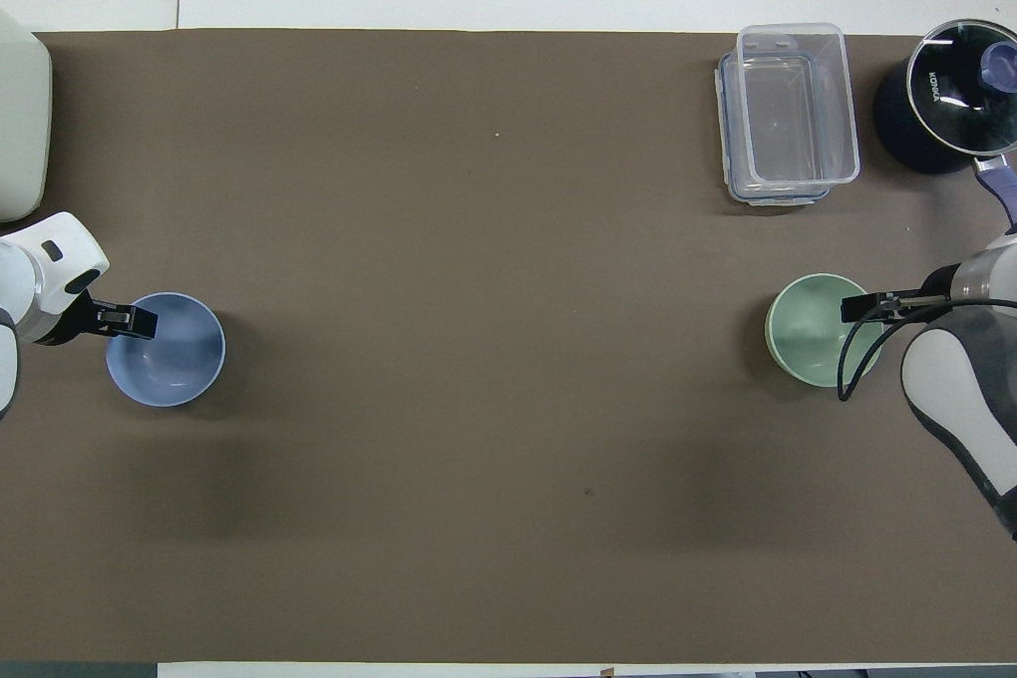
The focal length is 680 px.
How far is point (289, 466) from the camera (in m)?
0.84
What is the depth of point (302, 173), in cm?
88.2
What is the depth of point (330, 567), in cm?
82.2
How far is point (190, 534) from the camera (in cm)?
82.5
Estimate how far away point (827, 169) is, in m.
0.86
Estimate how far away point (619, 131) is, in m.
0.89
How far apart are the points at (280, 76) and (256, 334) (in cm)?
33.9
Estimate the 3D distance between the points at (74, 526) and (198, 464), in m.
0.16
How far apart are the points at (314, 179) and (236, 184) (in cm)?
10.1
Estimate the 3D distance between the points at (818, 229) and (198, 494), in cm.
84.6
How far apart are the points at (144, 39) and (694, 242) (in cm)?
76.7
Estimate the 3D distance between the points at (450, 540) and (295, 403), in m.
0.25
